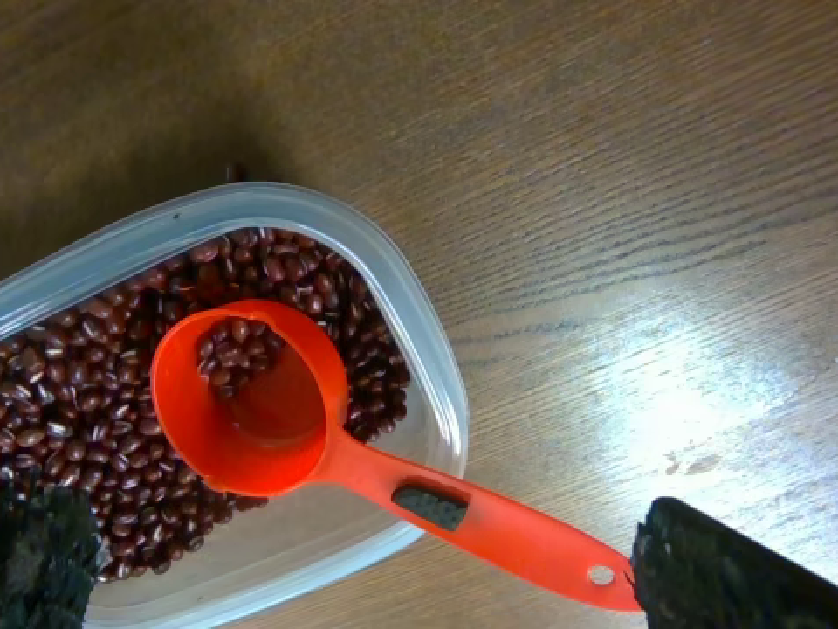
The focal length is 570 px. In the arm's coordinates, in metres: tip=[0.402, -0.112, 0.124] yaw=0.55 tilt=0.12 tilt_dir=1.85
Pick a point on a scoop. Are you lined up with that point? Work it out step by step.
Scoop: pixel (264, 442)
Going straight down, the gripper lands at: (366, 332)
Gap right in the picture ≈ -0.033 m
Gap up in the picture ≈ -0.035 m
Picture right, in the arm's axes = (cos(yaw), sin(yaw)) = (cos(0.55), sin(0.55)) = (0.853, 0.523)
Picture up, in the arm's axes = (-sin(yaw), cos(yaw)) = (-0.523, 0.853)
Move = gap right · picture right + gap up · picture up = -0.033 · (0.853, 0.523) + (-0.035) · (-0.523, 0.853) = (-0.010, -0.047) m
Goal = tip + move = (0.402, -0.112) + (-0.010, -0.047) = (0.392, -0.159) m
Length of the move = √((-0.010)² + (-0.047)²) = 0.048 m
Lined up (within 0.02 m)? 0.048 ≥ 0.02, so no
